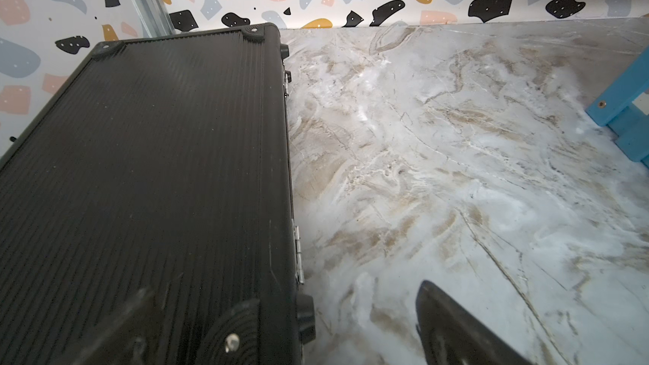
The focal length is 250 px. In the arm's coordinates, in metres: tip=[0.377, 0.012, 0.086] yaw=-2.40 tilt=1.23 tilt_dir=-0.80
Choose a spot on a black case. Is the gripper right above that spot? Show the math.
Black case: pixel (134, 200)
Where the gripper would land: (290, 305)
Error right in the picture ≈ -0.089 m
Error up in the picture ≈ 0.051 m
Picture right, in the arm's axes = (cos(yaw), sin(yaw)) = (cos(-2.40), sin(-2.40)) = (-0.737, -0.675)
Picture up, in the arm's axes = (-sin(yaw), cos(yaw)) = (0.675, -0.737)
Move = error right × picture right + error up × picture up = -0.089 × (-0.737, -0.675) + 0.051 × (0.675, -0.737) = (0.100, 0.022) m
New position = tip + move = (0.377, 0.012) + (0.100, 0.022) = (0.477, 0.034) m
Length of the move = √(0.100² + 0.022²) = 0.102 m
Lined up (within 0.02 m)? 0.102 ≥ 0.02, so no
